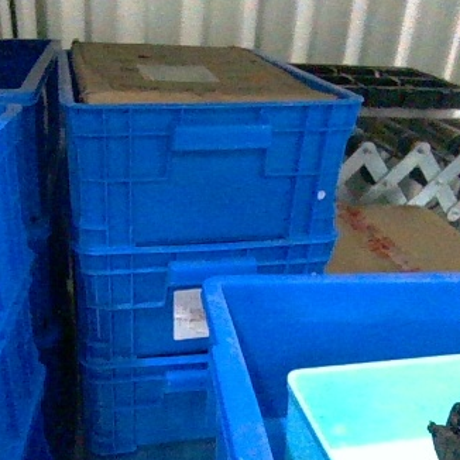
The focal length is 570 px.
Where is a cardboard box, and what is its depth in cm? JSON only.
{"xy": [116, 74], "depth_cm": 71.3}
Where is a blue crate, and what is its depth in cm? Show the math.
Pixel: (162, 172)
Edges: (68, 150), (342, 161)
Apparent size = √((342 - 68)² + (161 - 150)²) = 274 px
Physical size ≈ 30.4 cm
Distance from the camera = focal length · physical size / apparent size = 570 · 30.4 / 274 = 63.2 cm
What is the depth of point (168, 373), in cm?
73.3
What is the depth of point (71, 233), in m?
0.648
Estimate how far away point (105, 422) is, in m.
0.768
